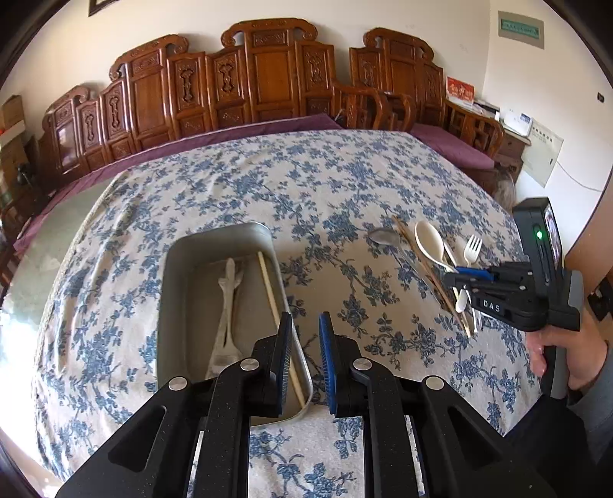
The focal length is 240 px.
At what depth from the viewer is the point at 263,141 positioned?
1.909 feet

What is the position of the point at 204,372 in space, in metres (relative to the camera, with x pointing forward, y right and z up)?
(0.197, -0.100, -0.110)

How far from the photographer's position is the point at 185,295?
25.2 centimetres

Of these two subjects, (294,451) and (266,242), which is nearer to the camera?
(294,451)

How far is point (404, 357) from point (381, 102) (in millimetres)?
820

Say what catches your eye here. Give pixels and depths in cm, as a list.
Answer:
- grey metal tray [172,268]: 23.4 cm
- pale fork [226,299]: 24.4 cm

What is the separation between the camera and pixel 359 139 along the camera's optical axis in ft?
1.974

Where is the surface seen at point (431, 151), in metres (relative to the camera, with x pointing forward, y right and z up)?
(0.585, 0.380, 0.330)

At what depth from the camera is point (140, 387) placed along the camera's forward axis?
176mm

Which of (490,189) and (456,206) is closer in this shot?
(456,206)

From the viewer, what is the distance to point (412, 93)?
110.6cm

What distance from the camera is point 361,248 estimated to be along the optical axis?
0.310m

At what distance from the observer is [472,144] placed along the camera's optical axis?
1.026 meters

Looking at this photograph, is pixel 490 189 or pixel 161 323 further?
pixel 490 189

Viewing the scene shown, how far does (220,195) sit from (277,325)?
27.6 centimetres

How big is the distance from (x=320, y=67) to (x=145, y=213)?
3.951 ft

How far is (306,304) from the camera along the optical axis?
254mm

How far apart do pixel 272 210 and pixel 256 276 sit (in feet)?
0.441
